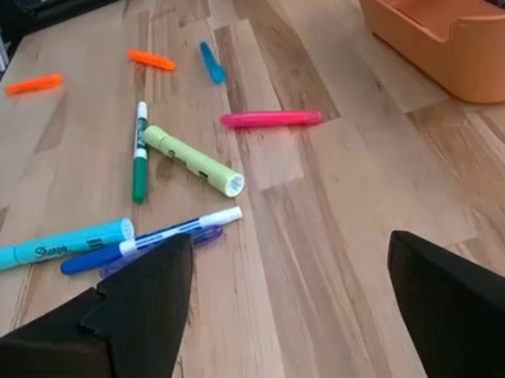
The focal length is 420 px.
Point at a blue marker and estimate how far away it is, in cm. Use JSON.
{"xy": [96, 259], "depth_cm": 29.8}
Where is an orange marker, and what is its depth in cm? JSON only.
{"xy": [139, 55], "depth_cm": 50.0}
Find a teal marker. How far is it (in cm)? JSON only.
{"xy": [78, 241], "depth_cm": 30.7}
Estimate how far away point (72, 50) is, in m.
0.59
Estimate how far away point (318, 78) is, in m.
0.38
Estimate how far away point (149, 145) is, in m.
0.38
